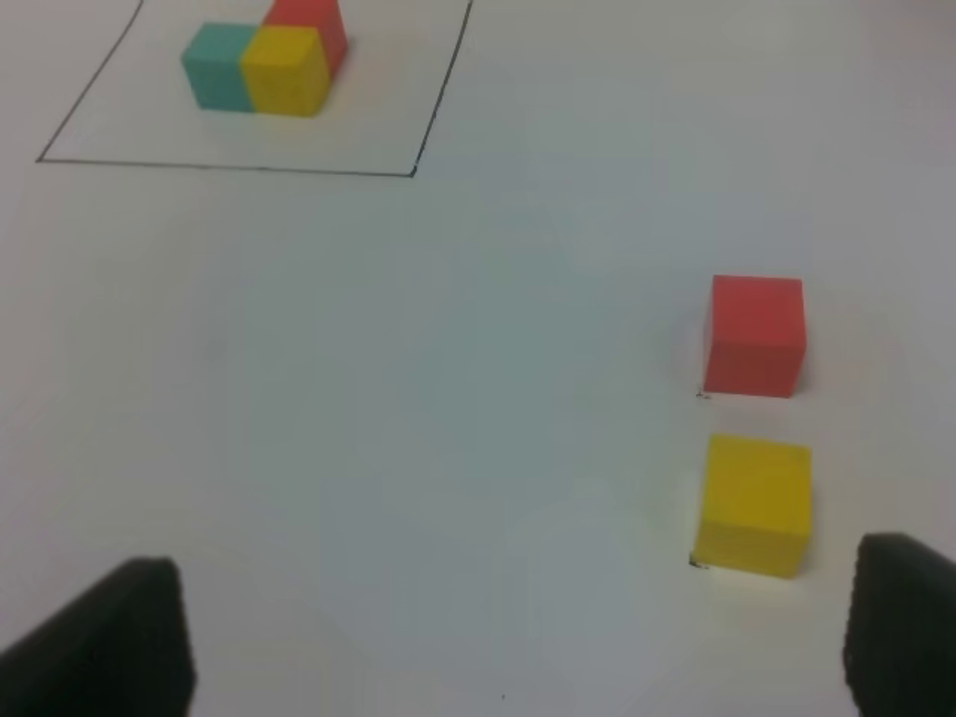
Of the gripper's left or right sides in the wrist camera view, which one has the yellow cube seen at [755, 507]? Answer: right
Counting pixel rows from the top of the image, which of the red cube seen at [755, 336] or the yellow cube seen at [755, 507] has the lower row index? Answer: the red cube
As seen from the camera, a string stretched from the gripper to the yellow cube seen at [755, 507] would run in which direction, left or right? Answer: right
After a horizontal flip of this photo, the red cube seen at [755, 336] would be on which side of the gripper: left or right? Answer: left
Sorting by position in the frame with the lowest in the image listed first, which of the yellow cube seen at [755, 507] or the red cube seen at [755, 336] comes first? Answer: the yellow cube
